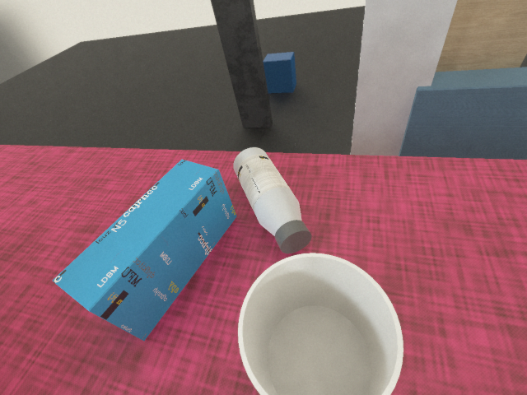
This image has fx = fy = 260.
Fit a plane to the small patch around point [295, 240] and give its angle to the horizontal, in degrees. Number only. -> 90
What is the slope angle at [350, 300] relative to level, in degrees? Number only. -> 89
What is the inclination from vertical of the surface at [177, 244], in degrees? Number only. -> 0
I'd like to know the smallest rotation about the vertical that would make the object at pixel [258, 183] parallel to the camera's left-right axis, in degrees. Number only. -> 69
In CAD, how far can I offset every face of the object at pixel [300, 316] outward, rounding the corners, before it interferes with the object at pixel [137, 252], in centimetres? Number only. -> 9
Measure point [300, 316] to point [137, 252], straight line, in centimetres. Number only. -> 13
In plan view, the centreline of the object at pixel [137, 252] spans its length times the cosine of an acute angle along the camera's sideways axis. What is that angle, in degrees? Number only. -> 60
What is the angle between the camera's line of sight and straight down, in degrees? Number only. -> 44
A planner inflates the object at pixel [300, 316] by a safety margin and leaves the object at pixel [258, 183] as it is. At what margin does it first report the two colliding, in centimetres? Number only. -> 4
